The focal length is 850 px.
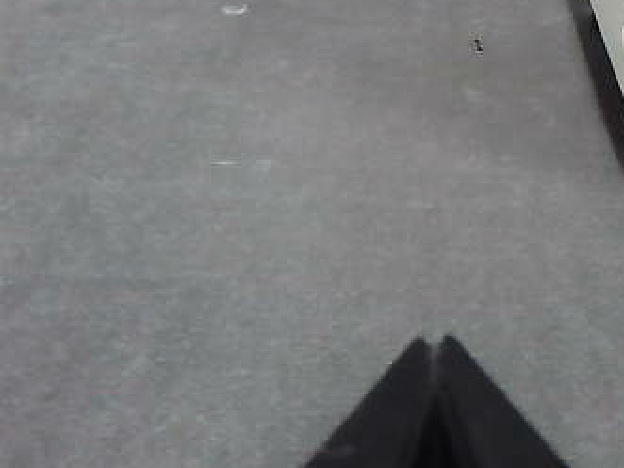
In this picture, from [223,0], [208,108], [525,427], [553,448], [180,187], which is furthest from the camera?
[223,0]

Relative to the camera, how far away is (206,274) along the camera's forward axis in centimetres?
32.2

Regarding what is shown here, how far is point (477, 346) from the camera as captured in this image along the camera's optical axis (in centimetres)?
28.6

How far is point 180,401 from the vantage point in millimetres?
277

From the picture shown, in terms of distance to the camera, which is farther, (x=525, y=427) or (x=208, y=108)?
(x=208, y=108)

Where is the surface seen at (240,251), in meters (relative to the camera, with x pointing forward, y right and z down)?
(0.330, -0.026, 0.006)

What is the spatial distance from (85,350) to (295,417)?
75 millimetres

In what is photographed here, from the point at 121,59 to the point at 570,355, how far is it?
0.285m

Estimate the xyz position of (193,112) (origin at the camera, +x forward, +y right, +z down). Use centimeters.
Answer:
(41.2, -5.5, -5.8)

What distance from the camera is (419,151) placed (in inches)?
14.92

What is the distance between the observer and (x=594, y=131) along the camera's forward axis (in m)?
0.386

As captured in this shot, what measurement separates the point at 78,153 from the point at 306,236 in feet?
0.381

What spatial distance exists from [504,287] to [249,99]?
17.3cm

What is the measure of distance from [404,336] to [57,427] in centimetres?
10.8

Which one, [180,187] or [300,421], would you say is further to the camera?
[180,187]

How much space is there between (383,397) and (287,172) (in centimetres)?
26.9

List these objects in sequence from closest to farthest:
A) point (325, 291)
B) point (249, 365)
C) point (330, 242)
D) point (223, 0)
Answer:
point (249, 365) < point (325, 291) < point (330, 242) < point (223, 0)

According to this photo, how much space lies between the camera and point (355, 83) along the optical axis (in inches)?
16.90

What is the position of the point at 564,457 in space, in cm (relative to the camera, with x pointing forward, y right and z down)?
(25.1, 7.4, 6.6)

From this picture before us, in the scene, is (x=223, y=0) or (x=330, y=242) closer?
(x=330, y=242)

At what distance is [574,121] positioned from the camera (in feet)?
1.287

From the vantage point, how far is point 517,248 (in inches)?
12.76

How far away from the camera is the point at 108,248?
336 mm
